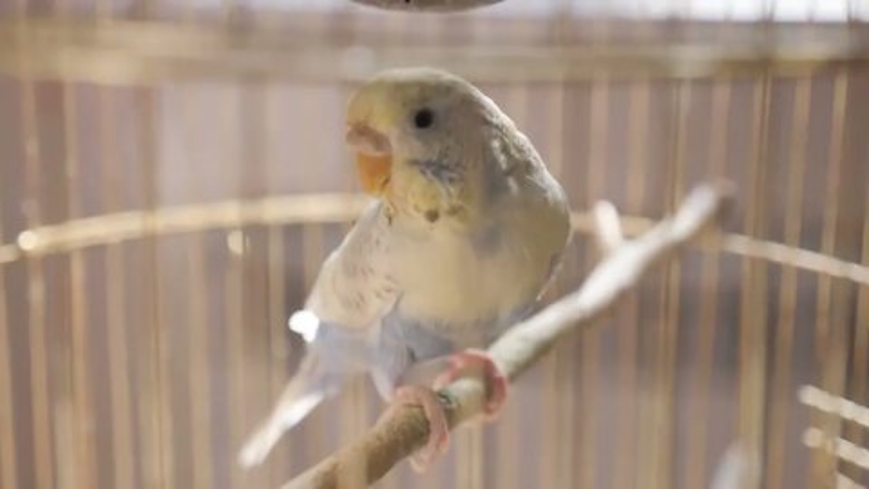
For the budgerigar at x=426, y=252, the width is 2.2 inches.
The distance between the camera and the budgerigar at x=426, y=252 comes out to 20.0 inches.
